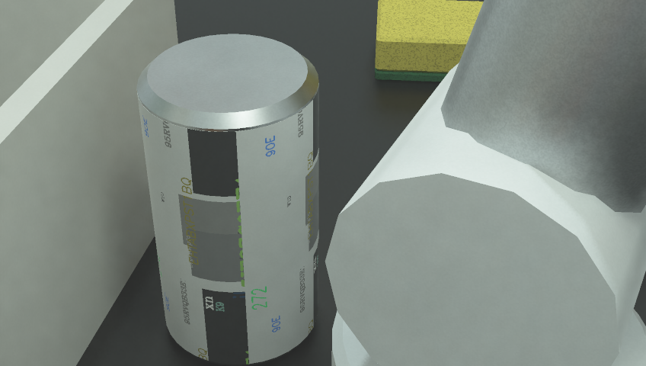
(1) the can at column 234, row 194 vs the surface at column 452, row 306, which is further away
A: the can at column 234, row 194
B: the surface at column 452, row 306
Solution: A
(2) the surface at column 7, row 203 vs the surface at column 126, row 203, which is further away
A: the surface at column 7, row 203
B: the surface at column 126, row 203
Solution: B
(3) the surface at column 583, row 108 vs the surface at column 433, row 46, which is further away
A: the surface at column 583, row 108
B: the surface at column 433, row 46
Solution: B
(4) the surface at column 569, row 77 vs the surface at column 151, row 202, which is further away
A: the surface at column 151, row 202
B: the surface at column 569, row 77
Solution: A
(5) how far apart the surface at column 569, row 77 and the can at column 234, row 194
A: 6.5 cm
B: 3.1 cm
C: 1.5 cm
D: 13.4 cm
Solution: D
